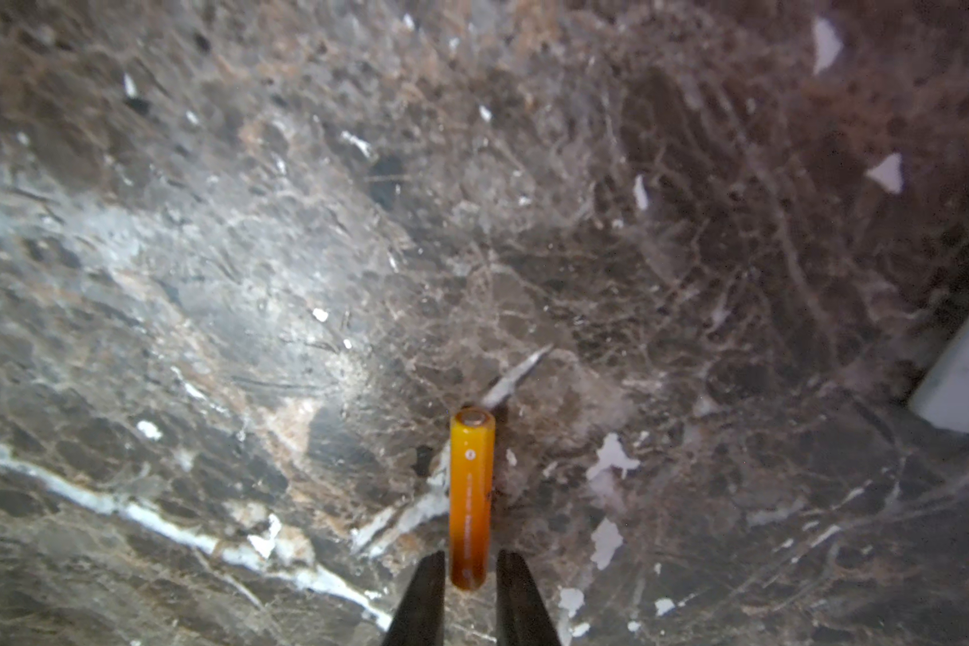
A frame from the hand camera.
* **the marble lateral displacement from the gripper axis:** Left by 5.3 cm.
* **shift to point the fingers at the orange battery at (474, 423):** Right by 0.3 cm / up by 3.5 cm.
* **remaining gripper advance to the marble:** 2.5 cm.
* **fingertips to the orange battery along approach axis:** 1.0 cm.
